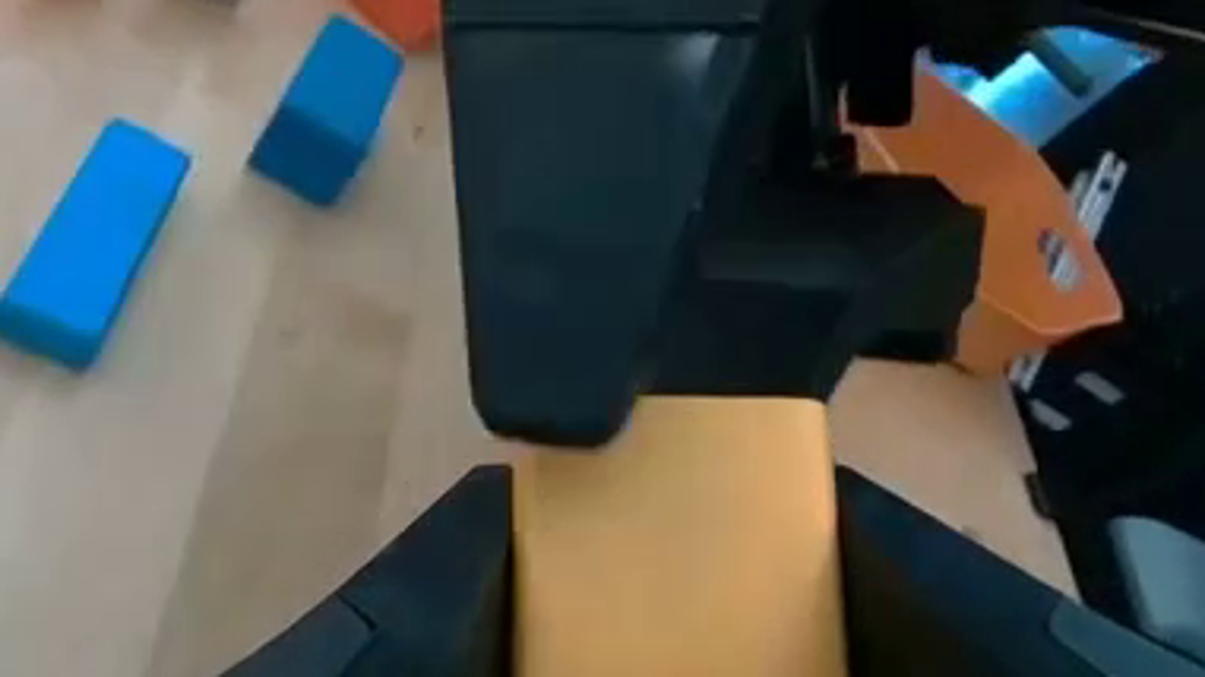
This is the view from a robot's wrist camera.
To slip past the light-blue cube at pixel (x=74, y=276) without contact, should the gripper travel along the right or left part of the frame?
Right

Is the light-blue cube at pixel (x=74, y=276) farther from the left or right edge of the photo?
Right

